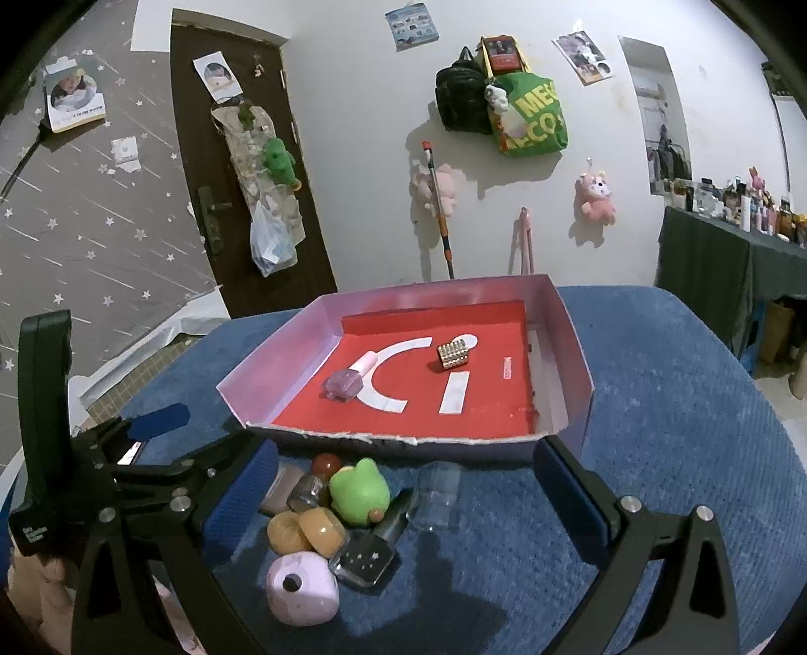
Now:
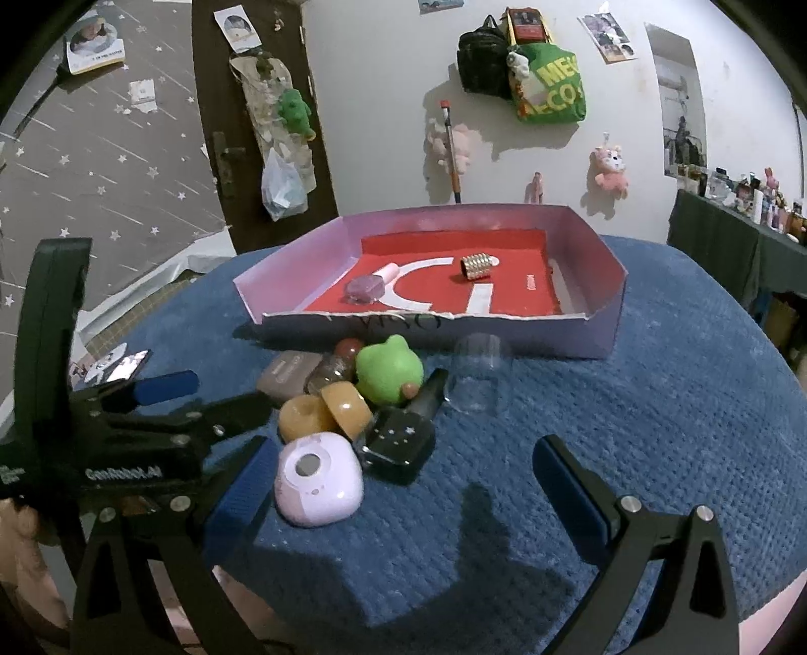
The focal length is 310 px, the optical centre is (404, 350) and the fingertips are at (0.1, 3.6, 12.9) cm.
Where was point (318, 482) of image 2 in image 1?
[301, 597]
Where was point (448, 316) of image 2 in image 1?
[412, 442]
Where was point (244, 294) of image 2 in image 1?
[227, 398]
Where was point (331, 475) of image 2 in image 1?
[310, 592]
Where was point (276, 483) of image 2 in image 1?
[268, 595]
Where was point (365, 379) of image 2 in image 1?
[338, 502]
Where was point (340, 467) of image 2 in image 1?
[317, 586]
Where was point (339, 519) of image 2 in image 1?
[321, 622]
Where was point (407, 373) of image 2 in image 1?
[374, 501]
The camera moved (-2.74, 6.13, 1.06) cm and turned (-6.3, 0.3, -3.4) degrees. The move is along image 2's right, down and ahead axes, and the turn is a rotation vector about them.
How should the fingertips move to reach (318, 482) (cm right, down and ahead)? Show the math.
Match in image 1: (301, 597)
Lens distortion: too large to triangulate
Depth by eye ≈ 13.0 cm
Right of the camera ≈ -4.0 cm
Down from the camera ≈ 6.1 cm
Offset = (right, down, depth) − fingertips = (-4.0, 6.1, 13.0) − (0.1, 3.6, 12.9) = (-4.1, 2.5, 0.1) cm
Would the fingertips close on that exact spot? no
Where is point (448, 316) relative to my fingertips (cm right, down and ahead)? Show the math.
Match in image 1: (412, 442)
Lens distortion: small
Corrected for the turn = (412, 442) rotated by (6.3, -0.3, 3.4) degrees = (406, 406)
Parallax in y = 406 − 316 = 90 px
Pixels from centre = 406 − 350 = 56 px
Depth = (focal length × move down − pixels from centre × move ahead) / parallax = (310 × 6.13 − 56 × 1.06) / 90 = (1900.3 − 59.36) / 90 = 1840.94 / 90 = 20.5 cm
Right of the camera = (x − centre x) × depth / focal length = (448 − 404) × 20.5 / 310 = 2.9 cm
Down from the camera = (y − centre y) × depth / focal length = (316 − 350) × 20.5 / 310 = -2.2 cm
Offset = (right, down, depth) − fingertips = (2.9, -2.2, 20.5) − (0.1, 3.6, 12.9) = (2.8, -5.8, 7.6) cm
Would the fingertips close on that exact spot? no
